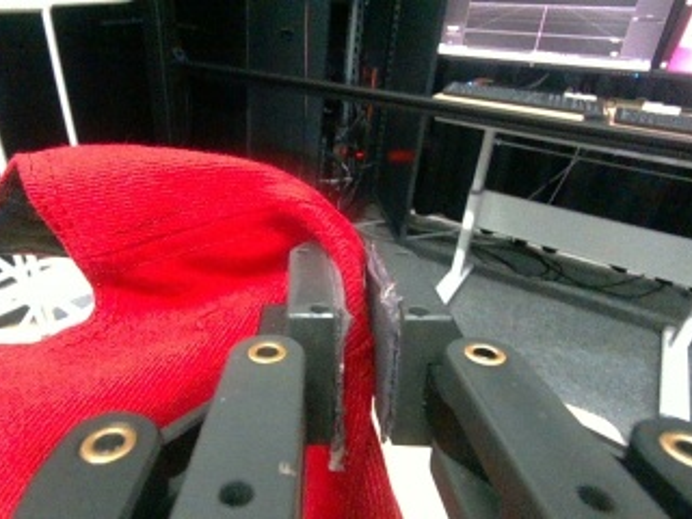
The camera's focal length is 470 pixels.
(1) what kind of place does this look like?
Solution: an indoor workspace or lab
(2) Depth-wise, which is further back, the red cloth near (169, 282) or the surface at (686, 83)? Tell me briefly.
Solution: The farther one is the surface at (686, 83).
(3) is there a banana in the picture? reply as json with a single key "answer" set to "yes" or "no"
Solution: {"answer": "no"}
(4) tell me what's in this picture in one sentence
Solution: a dark gripper is pinching a piece of red fabric, with a desk holding keyboards and screens in the background.
